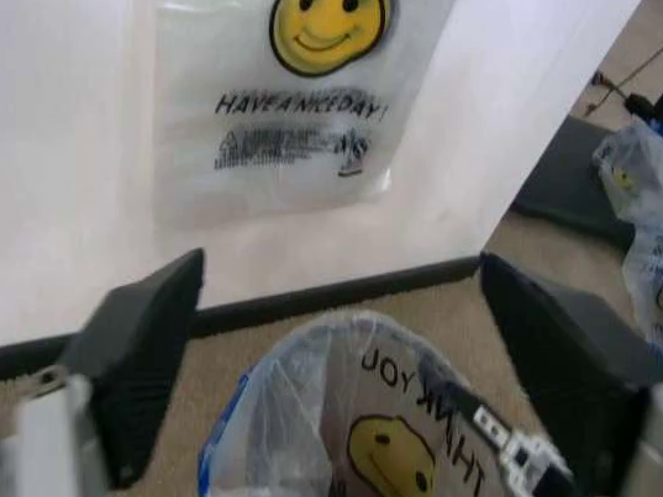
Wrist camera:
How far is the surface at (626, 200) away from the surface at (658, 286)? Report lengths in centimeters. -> About 19.1 centimeters, straight-line.
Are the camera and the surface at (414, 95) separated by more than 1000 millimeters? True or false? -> False.
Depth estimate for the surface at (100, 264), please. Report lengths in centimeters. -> Roughly 46.8 centimeters.
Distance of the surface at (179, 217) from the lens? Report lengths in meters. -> Roughly 0.437 meters from the viewpoint.
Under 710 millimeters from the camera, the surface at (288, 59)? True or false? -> True.
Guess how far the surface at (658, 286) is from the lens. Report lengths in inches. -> I'd say 42.9 inches.
